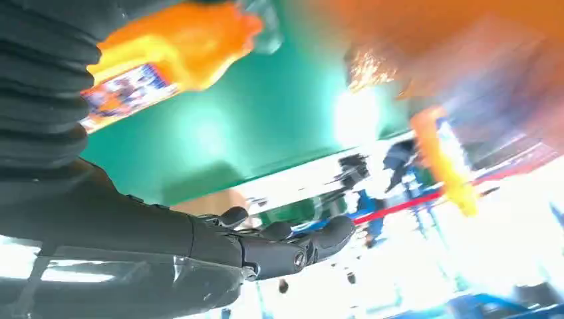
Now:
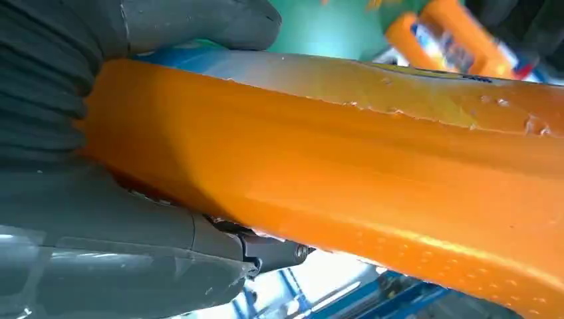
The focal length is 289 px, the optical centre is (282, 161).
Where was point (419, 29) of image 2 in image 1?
[445, 127]
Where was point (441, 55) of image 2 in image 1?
[462, 157]
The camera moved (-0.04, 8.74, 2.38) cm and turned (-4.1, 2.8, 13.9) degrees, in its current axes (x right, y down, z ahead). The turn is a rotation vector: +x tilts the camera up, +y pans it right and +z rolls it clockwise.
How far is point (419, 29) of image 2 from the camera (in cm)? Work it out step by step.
In image 1: (445, 127)
Lens distortion: small
With the camera's turn undone = (445, 127) rotated by (4.1, -2.8, -13.9) degrees = (414, 71)
Parallax in y = 71 − 29 = 42 px
Pixels from centre = 71 − 161 = -90 px
Depth = (focal length × move down − pixels from centre × move ahead) ÷ parallax = (289 × 8.74 − (-90) × 2.38) ÷ 42 = (2525.86 − (-214.2)) ÷ 42 = 2740.06 ÷ 42 = 65.2 cm
